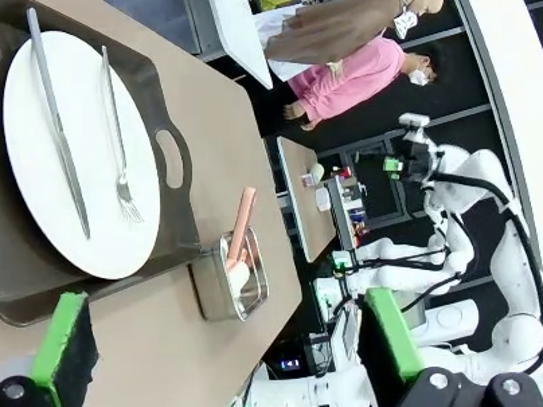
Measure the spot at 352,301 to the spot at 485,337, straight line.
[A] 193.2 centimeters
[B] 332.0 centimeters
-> [B] 332.0 centimeters
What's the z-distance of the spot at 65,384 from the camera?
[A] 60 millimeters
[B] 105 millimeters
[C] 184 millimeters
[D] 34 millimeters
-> [B] 105 millimeters
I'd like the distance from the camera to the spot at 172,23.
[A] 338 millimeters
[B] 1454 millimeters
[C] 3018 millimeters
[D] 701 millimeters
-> [C] 3018 millimeters
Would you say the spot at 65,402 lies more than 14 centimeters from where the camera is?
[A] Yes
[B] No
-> [B] No
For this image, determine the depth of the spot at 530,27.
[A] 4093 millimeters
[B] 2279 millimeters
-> [A] 4093 millimeters
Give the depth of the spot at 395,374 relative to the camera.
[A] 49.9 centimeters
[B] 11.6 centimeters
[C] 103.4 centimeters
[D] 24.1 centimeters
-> [B] 11.6 centimeters
